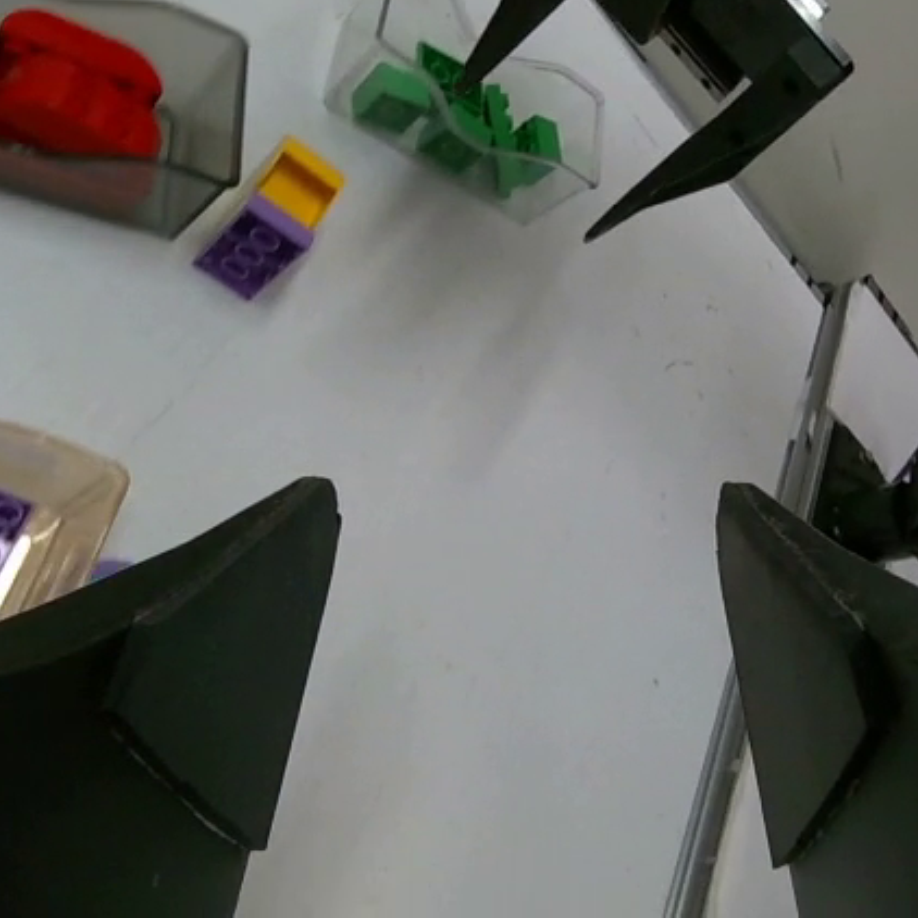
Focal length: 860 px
**width of the green lego seen at 392,96, in millimeters?**
39 millimeters

**How far is the green lego seen at 392,96 from where the picture was taken, in millimeters?**
477 millimeters

